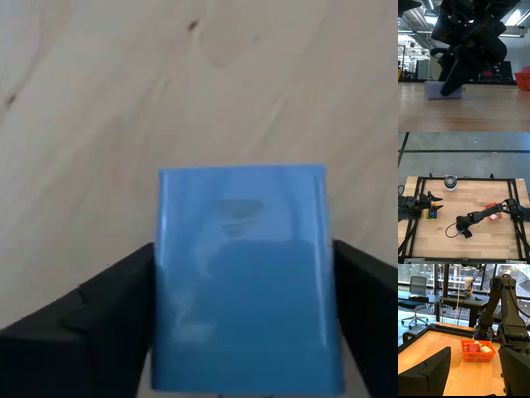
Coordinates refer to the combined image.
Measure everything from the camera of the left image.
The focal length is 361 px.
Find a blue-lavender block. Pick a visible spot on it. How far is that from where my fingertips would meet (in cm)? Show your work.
Where the fingertips would meet: pixel (248, 259), depth ≈ 10.9 cm
Blue-lavender block: pixel (245, 271), depth ≈ 8.4 cm
Forward = object depth - fingertip depth = 8.4 - 10.9 = -2.5 cm
Right of the fingertips ≈ -0.3 cm
Down from the fingertips ≈ -0.1 cm
Straight-line distance = sqrt(forward^2 + right^2 + down^2) = sqrt((-2.5)^2 + (-0.3)^2 + (-0.1)^2) = 2.5 cm
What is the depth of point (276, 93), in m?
0.127
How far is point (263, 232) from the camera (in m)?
0.086
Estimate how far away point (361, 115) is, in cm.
12.2
